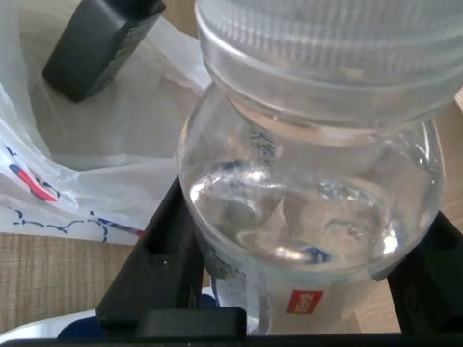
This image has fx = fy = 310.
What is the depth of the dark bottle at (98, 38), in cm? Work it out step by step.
Actual span ≈ 5.4 cm
Endpoints: (71, 18), (126, 58)
Span in the image = sqrt((126 - 71)^2 + (58 - 18)^2) = 68 px
Depth = focal length * actual span / span in the image = 310 * 5.4 / 68 = 24.6 cm
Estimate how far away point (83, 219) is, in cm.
21.8
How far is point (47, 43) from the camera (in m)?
0.28
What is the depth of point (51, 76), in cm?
26.3
